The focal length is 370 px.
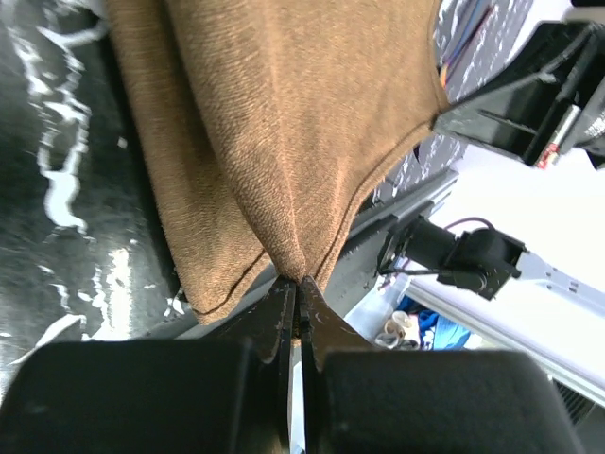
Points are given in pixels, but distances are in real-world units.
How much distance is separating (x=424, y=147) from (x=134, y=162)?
1.238 ft

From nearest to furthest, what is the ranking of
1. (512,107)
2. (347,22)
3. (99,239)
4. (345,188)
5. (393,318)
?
(99,239)
(347,22)
(345,188)
(512,107)
(393,318)

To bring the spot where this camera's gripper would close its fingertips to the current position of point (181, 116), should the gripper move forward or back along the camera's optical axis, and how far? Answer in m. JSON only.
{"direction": "back", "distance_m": 0.030}

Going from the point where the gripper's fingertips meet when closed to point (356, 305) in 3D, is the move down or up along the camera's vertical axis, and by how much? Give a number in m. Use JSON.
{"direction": "down", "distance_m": 0.085}

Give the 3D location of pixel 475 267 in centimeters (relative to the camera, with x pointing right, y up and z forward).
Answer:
(22.0, -4.7, 47.1)

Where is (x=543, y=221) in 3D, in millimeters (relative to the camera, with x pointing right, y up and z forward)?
(478, 17, 730)

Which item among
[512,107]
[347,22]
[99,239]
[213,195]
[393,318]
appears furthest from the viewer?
[393,318]

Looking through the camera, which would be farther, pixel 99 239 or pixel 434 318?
pixel 434 318

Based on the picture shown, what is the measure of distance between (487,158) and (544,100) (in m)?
0.505

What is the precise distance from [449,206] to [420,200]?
31.1 centimetres

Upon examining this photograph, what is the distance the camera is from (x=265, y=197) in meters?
0.125

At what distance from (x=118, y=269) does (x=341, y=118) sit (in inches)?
5.06

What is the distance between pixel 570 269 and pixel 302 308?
0.834m

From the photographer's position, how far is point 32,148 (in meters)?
0.095

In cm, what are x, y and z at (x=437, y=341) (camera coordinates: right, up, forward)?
(33.1, -27.6, 91.0)

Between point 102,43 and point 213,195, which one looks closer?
point 102,43

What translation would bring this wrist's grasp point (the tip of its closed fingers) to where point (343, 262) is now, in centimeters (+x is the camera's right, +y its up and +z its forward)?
(4.2, -1.3, 22.1)

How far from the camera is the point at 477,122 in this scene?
0.923ft

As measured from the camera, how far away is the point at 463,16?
13.18 inches

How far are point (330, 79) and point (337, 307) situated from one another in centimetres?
29.2

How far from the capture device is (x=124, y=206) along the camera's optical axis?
127 millimetres

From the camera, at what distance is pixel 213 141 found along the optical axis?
0.373ft

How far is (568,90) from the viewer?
0.860 feet

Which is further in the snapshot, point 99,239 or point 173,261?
point 173,261

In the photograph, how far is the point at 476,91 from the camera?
280 millimetres

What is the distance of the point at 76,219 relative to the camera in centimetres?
11.4

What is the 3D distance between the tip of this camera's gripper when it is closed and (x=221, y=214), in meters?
0.042
